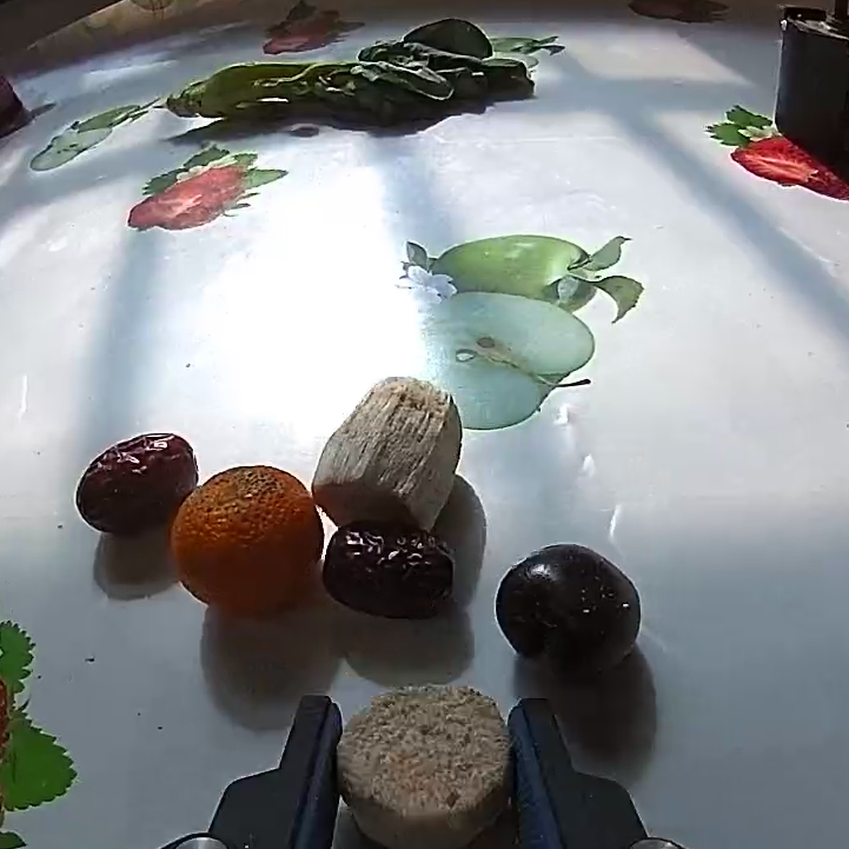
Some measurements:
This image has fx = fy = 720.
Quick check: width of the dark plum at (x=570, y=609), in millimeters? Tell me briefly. Width-wise, the dark plum at (x=570, y=609) comes in at 27 millimeters.
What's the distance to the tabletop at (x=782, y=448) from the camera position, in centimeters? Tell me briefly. The tabletop at (x=782, y=448) sits 16.1 centimeters from the camera.
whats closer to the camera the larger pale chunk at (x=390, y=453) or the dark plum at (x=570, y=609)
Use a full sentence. Of the larger pale chunk at (x=390, y=453) and the dark plum at (x=570, y=609), the shallower in depth is the dark plum.
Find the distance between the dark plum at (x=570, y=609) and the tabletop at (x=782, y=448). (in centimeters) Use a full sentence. The segment joining the dark plum at (x=570, y=609) and the tabletop at (x=782, y=448) has a length of 8.0 centimeters.
